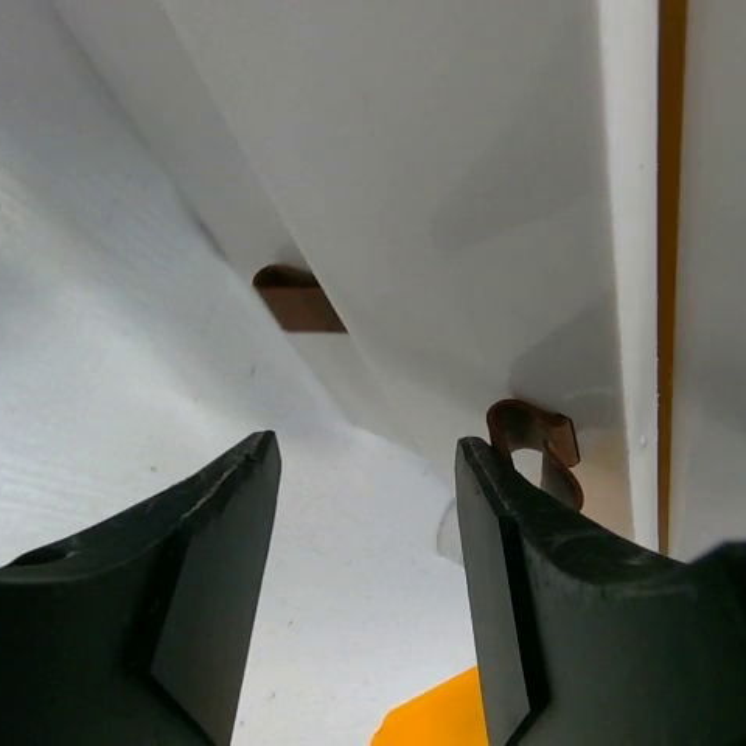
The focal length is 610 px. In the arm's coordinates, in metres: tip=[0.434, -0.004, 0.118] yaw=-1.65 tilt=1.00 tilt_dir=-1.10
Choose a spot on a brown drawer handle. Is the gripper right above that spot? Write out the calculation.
Brown drawer handle: at (532, 439)
Where the gripper would land: (143, 355)
Error right in the picture ≈ 0.014 m
Error up in the picture ≈ 0.008 m, after correcting for the viewing angle (in raw pixels, the point is below the landing spot)
Picture right, in the arm's axes = (cos(yaw), sin(yaw)) = (cos(-1.65), sin(-1.65)) = (-0.079, -0.997)
Picture up, in the arm's axes = (-sin(yaw), cos(yaw)) = (0.997, -0.079)
Move = error right * picture right + error up * picture up = 0.014 * (-0.079, -0.997) + 0.008 * (0.997, -0.079) = (0.007, -0.015) m
New position = tip + move = (0.434, -0.004) + (0.007, -0.015) = (0.441, -0.019) m
Length of the move = sqrt(0.007^2 + (-0.015)^2) = 0.017 m
Lined up (within 0.02 m)? 0.017 < 0.02, so yes
